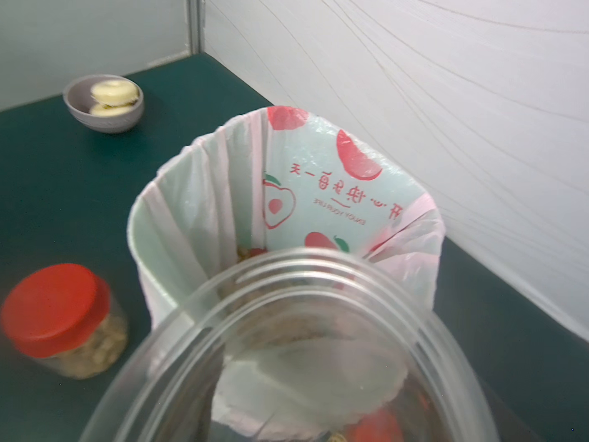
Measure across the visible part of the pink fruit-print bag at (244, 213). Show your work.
Real span ≈ 25.2 cm
Edge pixels: (128, 222), (433, 201)
Apparent span = √((433 − 128)² + (222 − 201)²) = 306 px
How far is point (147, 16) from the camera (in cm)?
67.6
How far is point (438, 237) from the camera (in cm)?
25.3
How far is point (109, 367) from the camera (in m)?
0.334
